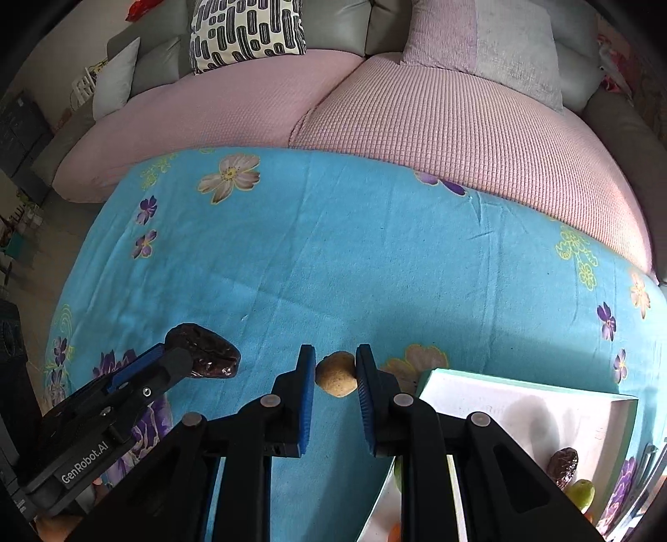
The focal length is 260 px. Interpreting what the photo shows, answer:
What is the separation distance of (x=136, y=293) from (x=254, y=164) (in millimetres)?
208

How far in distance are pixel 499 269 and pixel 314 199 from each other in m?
0.190

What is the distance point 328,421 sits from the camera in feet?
0.567

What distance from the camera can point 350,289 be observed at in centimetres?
20.9

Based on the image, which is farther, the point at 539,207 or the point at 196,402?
the point at 539,207

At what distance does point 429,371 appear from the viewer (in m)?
0.153

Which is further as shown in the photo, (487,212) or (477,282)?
(487,212)

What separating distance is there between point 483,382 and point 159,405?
0.277 meters

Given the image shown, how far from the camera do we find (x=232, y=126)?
13.81 inches

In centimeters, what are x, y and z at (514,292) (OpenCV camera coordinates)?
(16.5, 0.5, 18.9)

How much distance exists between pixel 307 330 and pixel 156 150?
1.629 feet

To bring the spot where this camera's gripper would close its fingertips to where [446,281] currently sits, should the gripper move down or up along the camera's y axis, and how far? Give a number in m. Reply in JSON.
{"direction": "up", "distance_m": 0.041}

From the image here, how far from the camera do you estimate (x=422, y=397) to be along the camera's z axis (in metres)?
0.141

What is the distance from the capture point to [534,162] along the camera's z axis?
0.242 m

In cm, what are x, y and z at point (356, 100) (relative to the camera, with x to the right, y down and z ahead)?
(3.9, -29.8, 32.9)

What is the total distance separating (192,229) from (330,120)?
0.248 m

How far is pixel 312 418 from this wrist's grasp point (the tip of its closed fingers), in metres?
0.079

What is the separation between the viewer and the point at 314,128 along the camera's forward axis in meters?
0.328

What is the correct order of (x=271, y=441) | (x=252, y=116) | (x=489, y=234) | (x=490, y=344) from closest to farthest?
(x=271, y=441)
(x=490, y=344)
(x=489, y=234)
(x=252, y=116)

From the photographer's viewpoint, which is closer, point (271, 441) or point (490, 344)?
point (271, 441)

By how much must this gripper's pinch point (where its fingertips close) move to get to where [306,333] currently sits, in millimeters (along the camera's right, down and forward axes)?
(-22, 1, 71)

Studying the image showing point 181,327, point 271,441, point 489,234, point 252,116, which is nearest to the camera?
point 271,441

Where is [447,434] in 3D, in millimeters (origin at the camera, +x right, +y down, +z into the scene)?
(36, 46, 64)

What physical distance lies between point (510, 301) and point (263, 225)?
0.243 m

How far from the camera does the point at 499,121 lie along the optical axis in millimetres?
273

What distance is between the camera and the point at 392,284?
0.206m

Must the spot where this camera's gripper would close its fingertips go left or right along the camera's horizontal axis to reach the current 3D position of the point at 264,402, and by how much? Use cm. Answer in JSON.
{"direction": "left", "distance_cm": 2.3}
